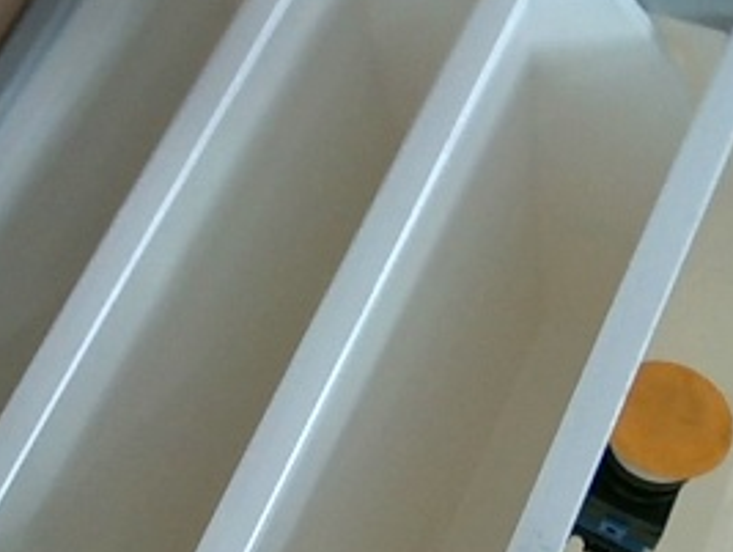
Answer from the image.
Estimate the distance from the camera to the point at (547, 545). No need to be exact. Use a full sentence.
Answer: The camera sees the point at (547, 545) at a depth of 26 cm.
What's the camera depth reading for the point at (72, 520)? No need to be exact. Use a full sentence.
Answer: The z-distance from the camera to the point at (72, 520) is 29 cm.
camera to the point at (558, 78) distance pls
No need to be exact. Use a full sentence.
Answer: Measured from the camera, the point at (558, 78) is 37 cm away.
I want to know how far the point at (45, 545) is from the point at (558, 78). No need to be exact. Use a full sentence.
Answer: The point at (45, 545) and the point at (558, 78) sit about 22 cm from each other.
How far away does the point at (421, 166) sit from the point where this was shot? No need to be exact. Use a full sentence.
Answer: The distance between the lens and the point at (421, 166) is 29 cm.
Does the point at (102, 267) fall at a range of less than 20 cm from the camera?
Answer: no
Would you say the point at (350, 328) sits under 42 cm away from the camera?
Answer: yes
